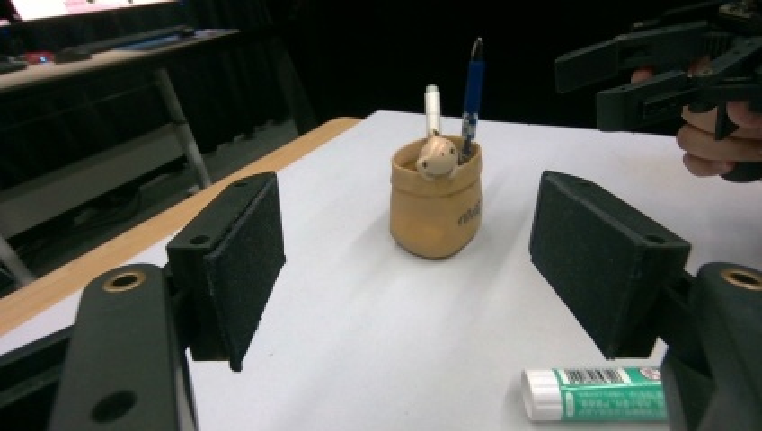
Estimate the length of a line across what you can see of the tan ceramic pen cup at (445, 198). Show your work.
Real size ≈ 7.3 cm
Edge pixels: (390, 198), (480, 198)
Apparent size = 480 - 390 = 90 px
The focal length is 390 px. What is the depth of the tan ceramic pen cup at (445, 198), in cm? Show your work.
Depth = focal length * real size / apparent size = 390 * 7.3 / 90 = 31.6 cm
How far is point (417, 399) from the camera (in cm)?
22.3
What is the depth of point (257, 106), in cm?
263.8
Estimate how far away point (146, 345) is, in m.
0.057
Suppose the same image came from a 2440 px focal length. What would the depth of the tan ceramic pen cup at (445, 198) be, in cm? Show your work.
Depth = focal length * real size / apparent size = 2440 * 7.3 / 90 = 197.9 cm
